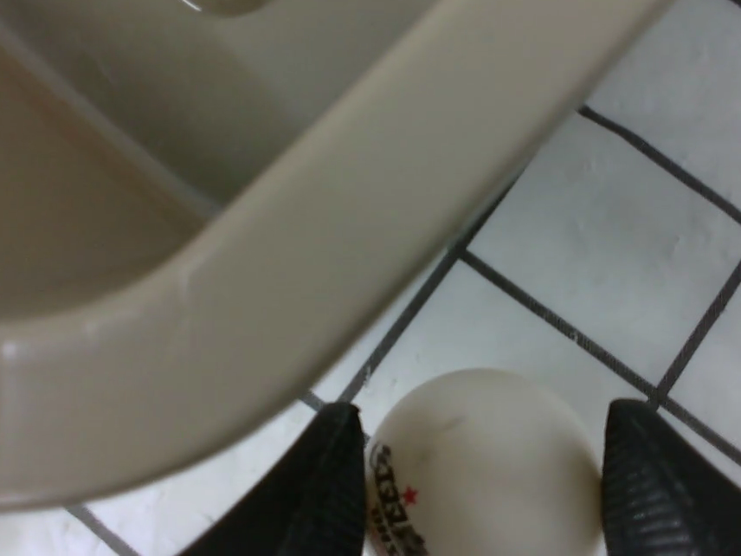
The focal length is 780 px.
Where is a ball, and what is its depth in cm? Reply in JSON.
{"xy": [484, 475], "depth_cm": 10.5}
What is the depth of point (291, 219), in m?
0.060
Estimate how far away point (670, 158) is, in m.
0.158
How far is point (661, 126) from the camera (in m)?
0.159
